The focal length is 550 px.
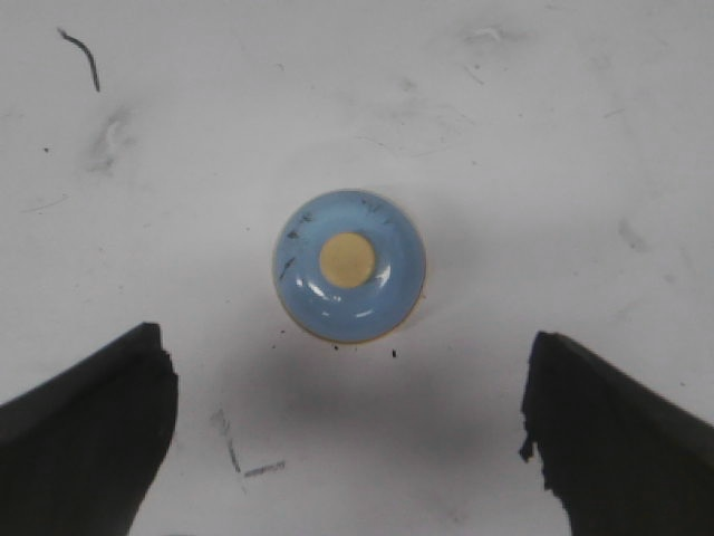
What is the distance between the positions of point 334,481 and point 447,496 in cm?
4.6

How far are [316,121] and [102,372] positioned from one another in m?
0.171

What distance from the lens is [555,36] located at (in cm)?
24.4

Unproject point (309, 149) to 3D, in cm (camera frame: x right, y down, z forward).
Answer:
(-2.1, -4.0, 23.5)

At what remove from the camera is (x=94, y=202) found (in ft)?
0.758

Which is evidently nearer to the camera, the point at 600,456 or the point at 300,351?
the point at 600,456

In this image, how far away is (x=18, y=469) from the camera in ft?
0.213

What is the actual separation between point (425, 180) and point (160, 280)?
0.391 ft

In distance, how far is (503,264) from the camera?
0.758 feet

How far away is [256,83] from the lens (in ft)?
0.782

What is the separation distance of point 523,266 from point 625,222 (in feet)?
0.155

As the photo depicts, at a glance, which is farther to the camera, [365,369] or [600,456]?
[365,369]

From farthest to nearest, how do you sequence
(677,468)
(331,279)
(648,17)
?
1. (648,17)
2. (331,279)
3. (677,468)

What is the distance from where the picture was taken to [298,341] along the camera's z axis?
8.90 inches

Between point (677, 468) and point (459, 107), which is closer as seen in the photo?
point (677, 468)

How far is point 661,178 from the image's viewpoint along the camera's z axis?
23.6 cm

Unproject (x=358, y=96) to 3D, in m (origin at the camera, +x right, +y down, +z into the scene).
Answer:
(0.000, -0.064, 0.239)

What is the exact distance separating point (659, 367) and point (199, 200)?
0.666ft

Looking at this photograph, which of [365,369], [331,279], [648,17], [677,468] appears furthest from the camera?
[648,17]

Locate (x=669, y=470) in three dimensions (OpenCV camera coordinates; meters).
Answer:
(0.040, 0.029, 0.070)

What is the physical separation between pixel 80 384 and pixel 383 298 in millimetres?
127

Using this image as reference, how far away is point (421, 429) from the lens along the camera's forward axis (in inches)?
8.76

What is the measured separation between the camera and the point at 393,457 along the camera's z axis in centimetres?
22.1
